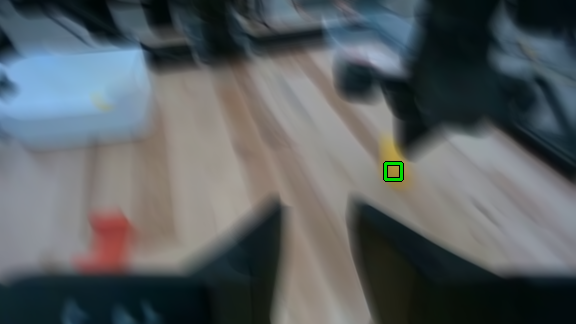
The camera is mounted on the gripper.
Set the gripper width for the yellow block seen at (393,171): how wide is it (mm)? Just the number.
30
